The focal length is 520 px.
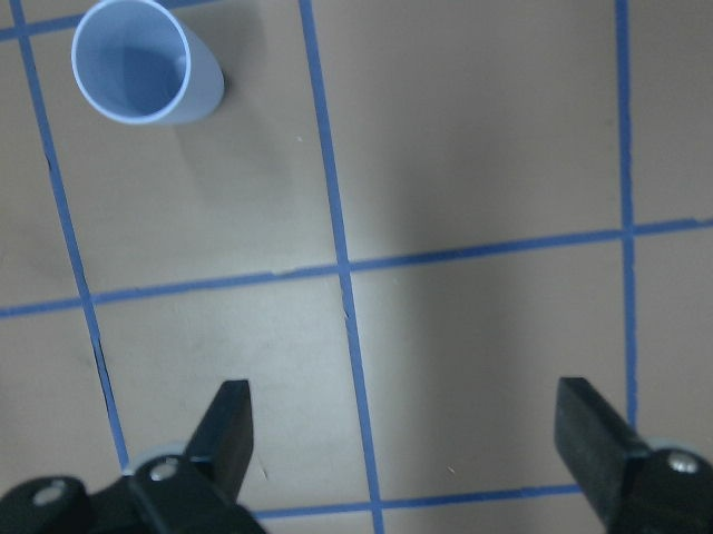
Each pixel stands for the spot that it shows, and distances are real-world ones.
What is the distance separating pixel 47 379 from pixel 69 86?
278mm

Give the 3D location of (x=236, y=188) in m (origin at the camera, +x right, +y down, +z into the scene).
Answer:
(-0.113, -0.068, 0.458)

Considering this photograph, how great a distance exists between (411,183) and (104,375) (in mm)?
345

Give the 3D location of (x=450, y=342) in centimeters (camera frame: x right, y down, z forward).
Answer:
(7.7, 6.9, 47.3)

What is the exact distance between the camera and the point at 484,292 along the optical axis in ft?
1.51

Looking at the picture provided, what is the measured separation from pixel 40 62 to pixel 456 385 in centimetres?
46.4

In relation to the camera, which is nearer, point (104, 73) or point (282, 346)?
point (104, 73)

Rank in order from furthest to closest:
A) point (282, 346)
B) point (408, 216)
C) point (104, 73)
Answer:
point (282, 346) > point (408, 216) > point (104, 73)

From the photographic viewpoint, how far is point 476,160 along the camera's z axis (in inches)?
17.29

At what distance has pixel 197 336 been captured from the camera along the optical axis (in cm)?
48.7

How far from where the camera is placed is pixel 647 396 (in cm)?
47.1

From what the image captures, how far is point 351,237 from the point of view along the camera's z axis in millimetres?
459

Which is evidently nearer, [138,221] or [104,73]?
[104,73]

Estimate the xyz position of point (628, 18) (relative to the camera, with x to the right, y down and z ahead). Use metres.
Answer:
(0.207, -0.195, 0.410)

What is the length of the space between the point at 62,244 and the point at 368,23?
33.5cm

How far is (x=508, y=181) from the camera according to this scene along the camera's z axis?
44.1 cm

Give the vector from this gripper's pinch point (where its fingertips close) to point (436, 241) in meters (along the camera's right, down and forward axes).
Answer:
(0.050, -0.059, 0.296)

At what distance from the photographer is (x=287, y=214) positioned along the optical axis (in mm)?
459

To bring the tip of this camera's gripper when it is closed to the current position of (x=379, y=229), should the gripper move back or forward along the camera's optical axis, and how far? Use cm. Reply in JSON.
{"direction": "forward", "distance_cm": 29.7}

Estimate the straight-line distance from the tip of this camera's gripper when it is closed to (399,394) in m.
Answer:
0.34

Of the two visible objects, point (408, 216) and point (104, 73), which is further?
point (408, 216)

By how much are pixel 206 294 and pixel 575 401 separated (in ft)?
1.32

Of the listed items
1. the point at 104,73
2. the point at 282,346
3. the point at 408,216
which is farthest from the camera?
the point at 282,346

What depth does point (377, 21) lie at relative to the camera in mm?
422

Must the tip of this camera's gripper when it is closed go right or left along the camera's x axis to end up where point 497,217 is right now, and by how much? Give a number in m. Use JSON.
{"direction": "right", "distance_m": 0.101}

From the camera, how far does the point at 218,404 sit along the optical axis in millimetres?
129

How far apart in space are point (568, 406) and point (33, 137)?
0.50m
